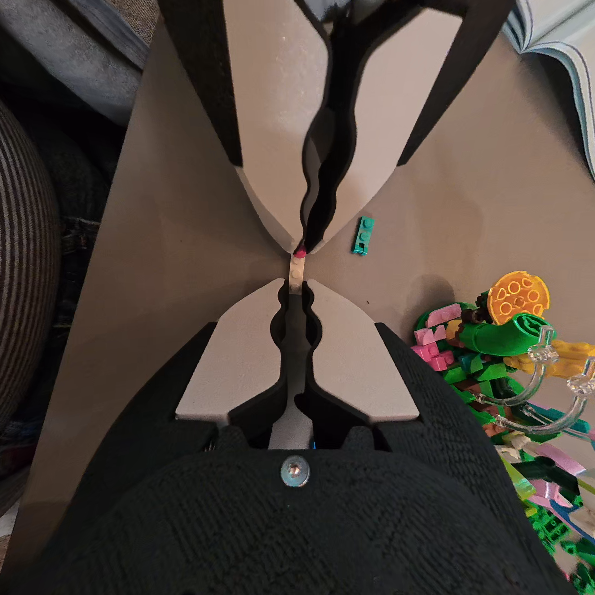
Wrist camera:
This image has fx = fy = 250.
<question>What depth does the camera see the thin white plate at (296,272) at?</question>
<answer>around 0.142 meters</answer>
<question>Looking at this photo, what's the depth of the clip at (363,235)?</question>
<answer>around 0.147 meters</answer>
<question>From this vantage point, how far off is the spot at pixel (305,260)?</question>
<answer>around 0.149 meters</answer>
<question>what is distance of the open booklet at (563,48) to the camera</question>
<answer>around 0.144 meters</answer>
<question>Need to know the nearer one: the spot at pixel (519,44) or the spot at pixel (583,398).</question>
<answer>the spot at pixel (583,398)</answer>
